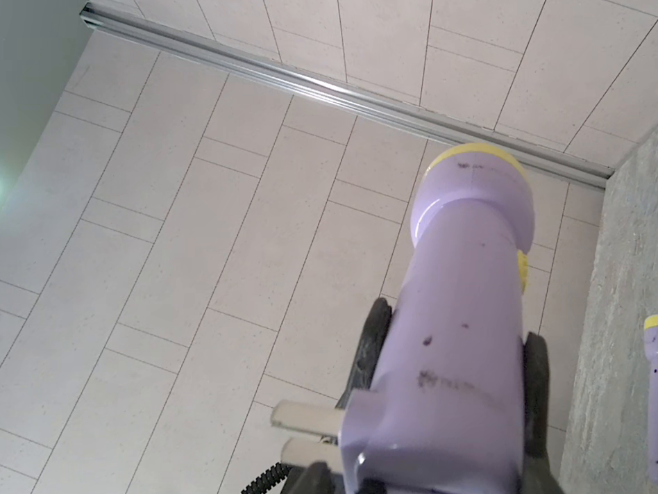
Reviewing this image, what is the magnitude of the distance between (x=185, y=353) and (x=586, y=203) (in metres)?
0.677

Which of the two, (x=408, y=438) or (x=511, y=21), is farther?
(x=511, y=21)

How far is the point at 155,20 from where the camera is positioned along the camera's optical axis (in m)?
0.874

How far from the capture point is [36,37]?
834 mm

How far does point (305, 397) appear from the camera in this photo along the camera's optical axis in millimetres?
721

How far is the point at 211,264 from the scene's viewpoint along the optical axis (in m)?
0.796

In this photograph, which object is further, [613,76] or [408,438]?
[613,76]

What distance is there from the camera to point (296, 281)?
2.526 feet

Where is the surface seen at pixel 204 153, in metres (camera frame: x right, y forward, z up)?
(-0.203, 0.846, 0.151)

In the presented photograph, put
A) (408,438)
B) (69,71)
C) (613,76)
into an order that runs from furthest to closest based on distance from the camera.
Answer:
1. (69,71)
2. (613,76)
3. (408,438)

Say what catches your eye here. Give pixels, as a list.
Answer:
- plug (316, 419)

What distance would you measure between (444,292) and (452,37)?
0.570 m

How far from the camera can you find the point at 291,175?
32.11 inches

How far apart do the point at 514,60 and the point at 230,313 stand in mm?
547

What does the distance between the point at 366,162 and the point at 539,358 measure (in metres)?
0.707

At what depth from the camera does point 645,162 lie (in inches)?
21.26

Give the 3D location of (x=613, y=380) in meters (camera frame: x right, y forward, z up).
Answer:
(0.329, 0.497, -0.145)

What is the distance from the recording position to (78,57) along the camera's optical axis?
0.911 m
